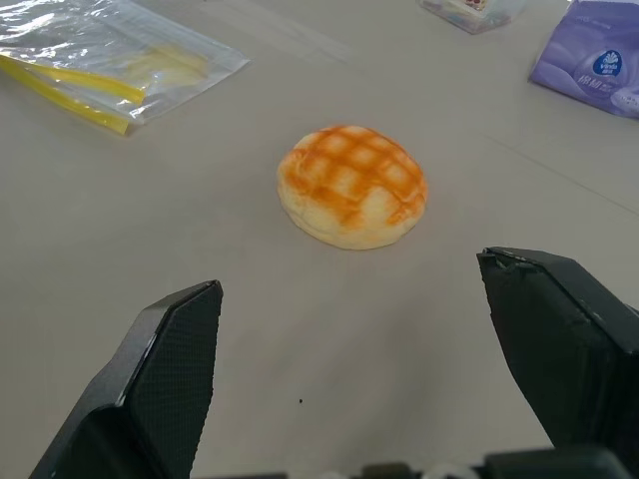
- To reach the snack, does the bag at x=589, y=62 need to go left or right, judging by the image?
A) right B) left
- B) left
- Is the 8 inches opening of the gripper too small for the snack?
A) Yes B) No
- B) No
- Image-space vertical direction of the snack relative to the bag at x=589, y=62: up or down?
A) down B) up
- A) down
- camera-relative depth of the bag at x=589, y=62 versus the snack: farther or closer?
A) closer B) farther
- B) farther
